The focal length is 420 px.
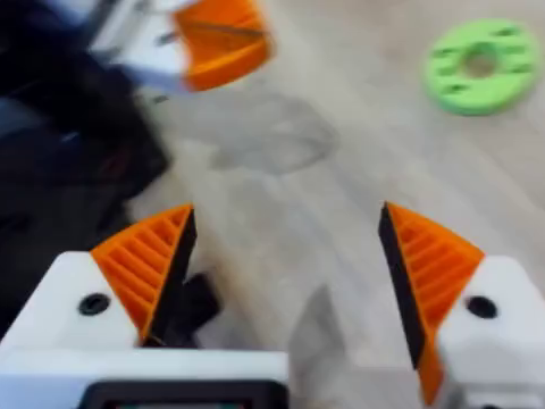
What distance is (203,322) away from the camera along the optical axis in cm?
41.9

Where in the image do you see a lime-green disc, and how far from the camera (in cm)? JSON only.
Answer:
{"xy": [480, 64], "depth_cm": 38.0}

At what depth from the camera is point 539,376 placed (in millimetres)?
101

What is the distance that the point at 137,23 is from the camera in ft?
0.928

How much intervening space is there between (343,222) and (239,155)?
0.139 meters

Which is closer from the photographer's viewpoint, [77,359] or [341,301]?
[77,359]

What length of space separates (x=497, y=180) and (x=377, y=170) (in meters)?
0.102

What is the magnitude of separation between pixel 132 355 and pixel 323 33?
0.406 m

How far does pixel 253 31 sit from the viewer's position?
0.260 meters

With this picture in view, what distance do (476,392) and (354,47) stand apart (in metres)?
0.399

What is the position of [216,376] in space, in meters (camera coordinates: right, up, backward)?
(-0.018, -0.054, -0.132)

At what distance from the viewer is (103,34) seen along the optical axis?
28.1 centimetres

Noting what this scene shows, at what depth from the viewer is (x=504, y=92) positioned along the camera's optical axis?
0.352 meters

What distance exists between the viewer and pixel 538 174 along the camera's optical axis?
34.6cm

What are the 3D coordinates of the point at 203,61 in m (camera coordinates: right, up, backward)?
(-0.044, 0.091, -0.263)

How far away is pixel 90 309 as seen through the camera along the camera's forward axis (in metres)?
0.165

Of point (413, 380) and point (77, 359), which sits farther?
point (413, 380)

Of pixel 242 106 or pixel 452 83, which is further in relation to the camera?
pixel 242 106
